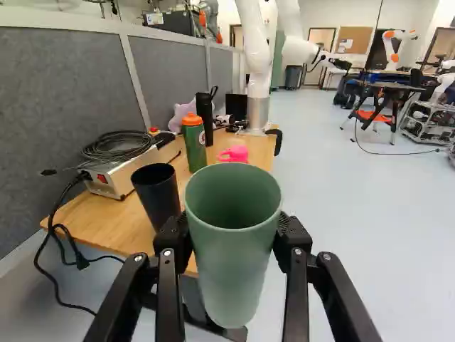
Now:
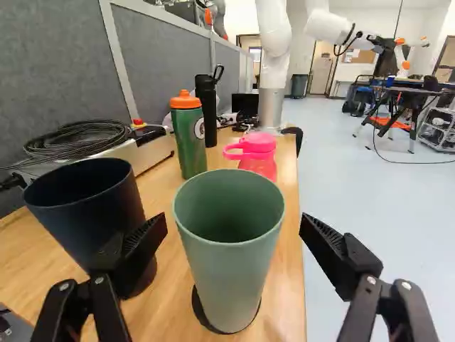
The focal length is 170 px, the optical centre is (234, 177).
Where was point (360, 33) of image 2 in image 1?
[324, 55]
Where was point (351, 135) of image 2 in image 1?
[338, 127]
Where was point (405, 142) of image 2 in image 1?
[388, 134]
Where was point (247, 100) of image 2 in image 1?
[238, 99]
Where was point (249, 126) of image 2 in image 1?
[239, 127]
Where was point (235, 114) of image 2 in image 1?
[228, 116]
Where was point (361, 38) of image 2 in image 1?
[324, 60]
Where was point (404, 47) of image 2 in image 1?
[393, 40]
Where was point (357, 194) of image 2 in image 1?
[337, 183]
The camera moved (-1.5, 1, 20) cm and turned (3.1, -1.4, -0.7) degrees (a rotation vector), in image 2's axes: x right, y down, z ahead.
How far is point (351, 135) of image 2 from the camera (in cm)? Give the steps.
In image 1: (338, 127)
Lens distortion: small
Without the rotation = (338, 127) rotated by (-3.1, 1.4, 0.7) degrees = (343, 137)
Disparity in x = 343 - 351 = -8 px, too small to triangulate
Depth ≈ 313.8 cm
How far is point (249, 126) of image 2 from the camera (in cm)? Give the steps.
In image 1: (239, 127)
Lens distortion: small
Without the rotation = (239, 127) rotated by (-3.1, 1.4, 0.7) degrees = (244, 137)
Disparity in y = 137 - 126 = 11 px
Pixels from centre = 137 - 177 = -40 px
Depth = (focal length * move down - pixels from centre * move ahead) / disparity = (170 * 1 - (-40) * 20) / 11 = (170 - (-800)) / 11 = 970 / 11 = 88.2 cm
